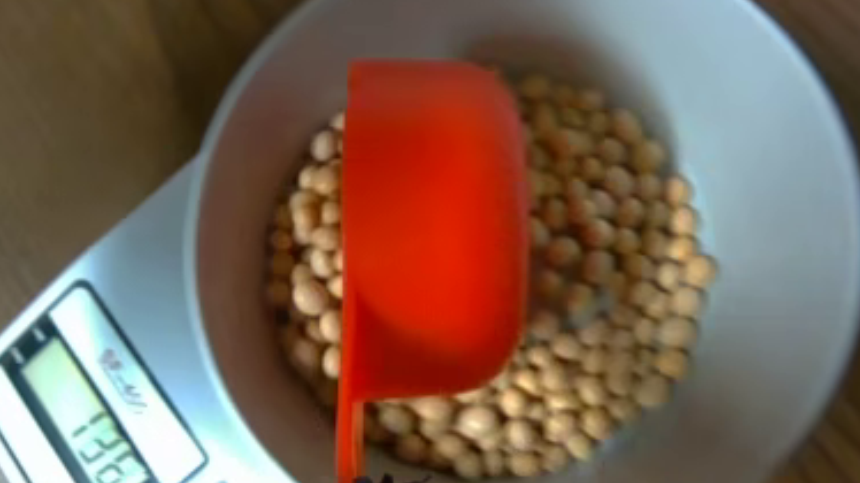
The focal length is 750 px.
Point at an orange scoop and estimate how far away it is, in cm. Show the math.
Pixel: (431, 132)
Opposite edges: (343, 302), (523, 306)
Size in the image = √((523 − 343)² + (306 − 302)²) = 180 px
Real size ≈ 3.0 cm
Depth = focal length × real size ÷ size in the image = 750 × 3.0 ÷ 180 = 12.5 cm
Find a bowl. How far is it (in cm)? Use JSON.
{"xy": [564, 1], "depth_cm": 14.9}
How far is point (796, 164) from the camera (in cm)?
13.1
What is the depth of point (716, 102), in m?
0.14
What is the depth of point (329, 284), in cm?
16.8
